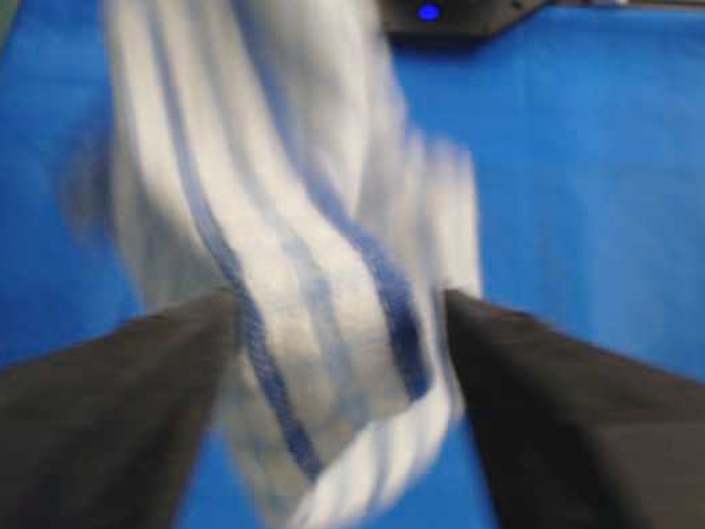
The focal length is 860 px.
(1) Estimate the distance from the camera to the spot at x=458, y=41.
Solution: I'd say 27 inches.
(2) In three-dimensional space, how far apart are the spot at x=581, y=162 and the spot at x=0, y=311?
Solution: Approximately 16 inches.
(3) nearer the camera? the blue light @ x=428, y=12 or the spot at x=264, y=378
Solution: It looks like the spot at x=264, y=378 is nearer.
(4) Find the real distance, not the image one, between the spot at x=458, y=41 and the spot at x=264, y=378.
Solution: roughly 22 inches
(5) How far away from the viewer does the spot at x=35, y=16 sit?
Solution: I'd say 28 inches.
